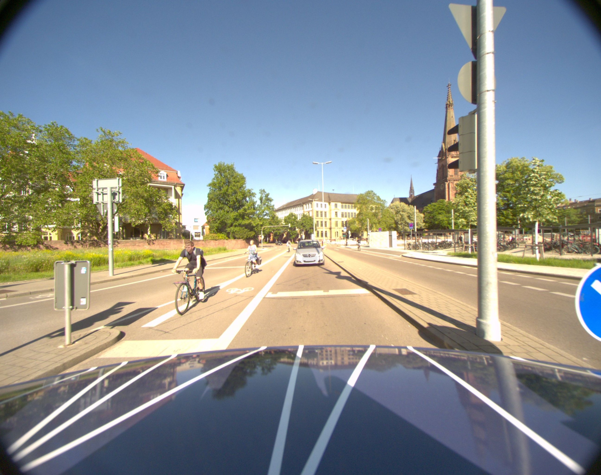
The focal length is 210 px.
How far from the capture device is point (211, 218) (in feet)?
229

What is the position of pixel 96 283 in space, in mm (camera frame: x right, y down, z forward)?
(-9518, 2013, 9790)

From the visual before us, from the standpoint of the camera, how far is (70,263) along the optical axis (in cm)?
1249

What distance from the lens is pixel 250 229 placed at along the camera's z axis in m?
51.6

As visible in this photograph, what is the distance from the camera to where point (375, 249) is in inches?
1226

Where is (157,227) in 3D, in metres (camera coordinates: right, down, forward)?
(-31.83, -2.62, 46.65)

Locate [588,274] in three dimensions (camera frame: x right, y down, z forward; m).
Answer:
(11.77, 1.44, 8.66)

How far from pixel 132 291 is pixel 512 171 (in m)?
76.2

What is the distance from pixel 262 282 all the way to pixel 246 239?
1725 inches

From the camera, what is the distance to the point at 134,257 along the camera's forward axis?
675 inches

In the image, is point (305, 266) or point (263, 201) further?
point (263, 201)

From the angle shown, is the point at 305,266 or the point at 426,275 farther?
the point at 305,266

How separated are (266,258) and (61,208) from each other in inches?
1323

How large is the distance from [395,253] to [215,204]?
47.7 m

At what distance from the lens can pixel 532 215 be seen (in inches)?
474

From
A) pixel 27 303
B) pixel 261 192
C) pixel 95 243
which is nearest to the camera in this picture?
pixel 27 303

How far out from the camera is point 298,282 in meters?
8.53

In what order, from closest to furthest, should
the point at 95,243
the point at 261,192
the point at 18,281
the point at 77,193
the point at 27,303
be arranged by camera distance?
the point at 27,303
the point at 18,281
the point at 77,193
the point at 95,243
the point at 261,192

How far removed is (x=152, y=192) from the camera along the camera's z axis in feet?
112

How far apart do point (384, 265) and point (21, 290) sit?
16.8 m

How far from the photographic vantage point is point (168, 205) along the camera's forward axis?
36.8 meters

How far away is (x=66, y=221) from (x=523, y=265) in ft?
146

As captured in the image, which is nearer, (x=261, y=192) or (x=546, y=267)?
(x=546, y=267)
